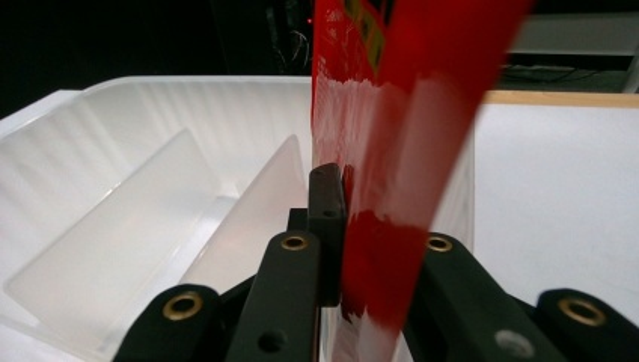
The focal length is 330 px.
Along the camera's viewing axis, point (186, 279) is 12.3cm out.
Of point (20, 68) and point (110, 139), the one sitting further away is point (20, 68).
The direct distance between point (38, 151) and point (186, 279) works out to 14.4cm.
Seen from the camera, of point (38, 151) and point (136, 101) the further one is point (136, 101).
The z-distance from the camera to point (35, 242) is 19.0cm.
